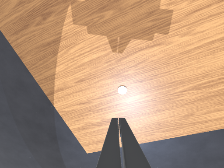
sideways move to the coin (centimetres): right 1.4
